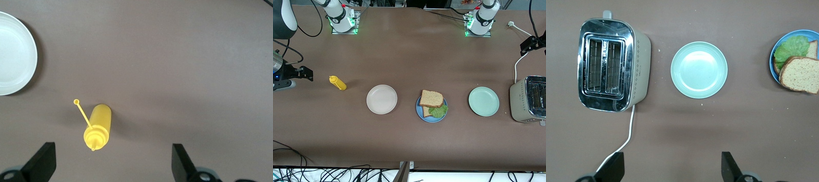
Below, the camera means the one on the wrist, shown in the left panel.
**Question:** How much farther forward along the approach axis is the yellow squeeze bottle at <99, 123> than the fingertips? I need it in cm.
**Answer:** approximately 21.7 cm

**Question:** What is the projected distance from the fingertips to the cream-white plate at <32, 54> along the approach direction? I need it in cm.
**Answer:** approximately 32.2 cm

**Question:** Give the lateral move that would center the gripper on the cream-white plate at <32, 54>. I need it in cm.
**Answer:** 21.6 cm to the left

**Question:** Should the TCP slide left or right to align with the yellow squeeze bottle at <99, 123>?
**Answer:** left

